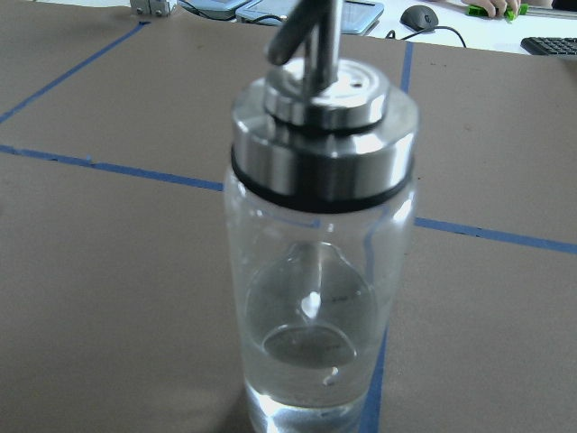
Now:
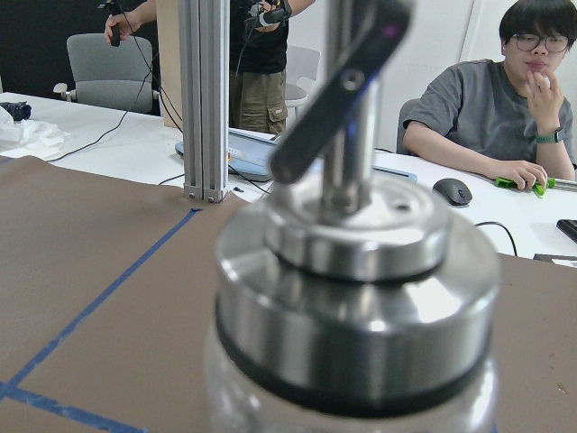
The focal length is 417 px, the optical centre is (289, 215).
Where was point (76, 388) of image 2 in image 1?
[29, 139]
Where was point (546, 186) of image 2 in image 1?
[518, 12]
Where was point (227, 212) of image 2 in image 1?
[176, 23]
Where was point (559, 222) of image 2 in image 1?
[523, 40]
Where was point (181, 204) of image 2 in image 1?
[130, 19]
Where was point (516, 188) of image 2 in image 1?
[486, 15]
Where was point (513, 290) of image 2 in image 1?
[446, 69]
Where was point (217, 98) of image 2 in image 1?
out of view
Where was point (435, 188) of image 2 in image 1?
[401, 20]
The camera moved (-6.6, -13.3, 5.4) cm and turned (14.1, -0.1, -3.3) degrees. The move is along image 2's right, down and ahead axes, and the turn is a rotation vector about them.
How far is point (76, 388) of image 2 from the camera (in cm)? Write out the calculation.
In image 1: (29, 139)
Lens distortion: small
Corrected for the turn = (29, 139) rotated by (-14.1, 0.1, 3.3) degrees = (37, 228)
Disparity in y = 228 - 388 = -160 px
Pixels from centre = 228 - 215 = 13 px
Depth = (focal length * move down - pixels from centre * move ahead) / disparity = (417 * (-13.3) - 13 * 5.4) / (-160) = (-5546.1 - 70.2) / (-160) = -5616.3 / (-160) = 35.1 cm
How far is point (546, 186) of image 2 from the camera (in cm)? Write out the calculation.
In image 1: (518, 12)
Lens distortion: small
Corrected for the turn = (518, 12) rotated by (-14.1, 0.1, 3.3) degrees = (509, 139)
Disparity in y = 139 - 186 = -47 px
Pixels from centre = 139 - 215 = -76 px
Depth = (focal length * move down - pixels from centre * move ahead) / disparity = (417 * (-13.3) - (-76) * 5.4) / (-47) = (-5546.1 - (-410.4)) / (-47) = -5135.7 / (-47) = 109.3 cm
